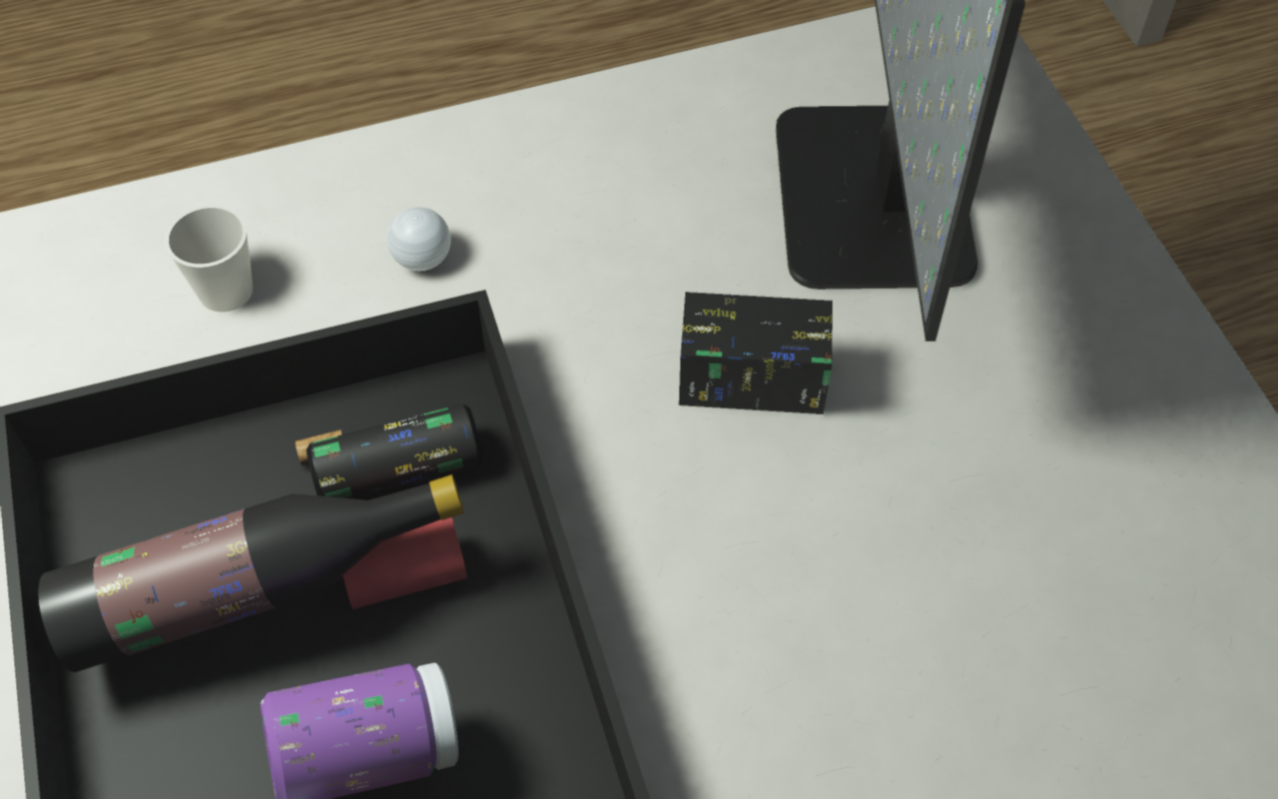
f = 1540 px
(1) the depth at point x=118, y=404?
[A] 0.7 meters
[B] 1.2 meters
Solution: [B] 1.2 meters
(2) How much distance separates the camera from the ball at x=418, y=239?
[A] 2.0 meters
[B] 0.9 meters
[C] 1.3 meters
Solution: [C] 1.3 meters
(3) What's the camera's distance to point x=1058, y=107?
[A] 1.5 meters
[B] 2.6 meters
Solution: [A] 1.5 meters
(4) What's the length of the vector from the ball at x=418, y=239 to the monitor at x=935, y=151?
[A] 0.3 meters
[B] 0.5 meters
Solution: [B] 0.5 meters
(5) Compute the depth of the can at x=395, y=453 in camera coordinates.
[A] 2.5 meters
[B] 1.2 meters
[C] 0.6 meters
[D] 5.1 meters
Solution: [B] 1.2 meters
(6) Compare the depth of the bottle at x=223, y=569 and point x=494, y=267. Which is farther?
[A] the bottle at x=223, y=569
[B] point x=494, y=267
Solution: [B] point x=494, y=267
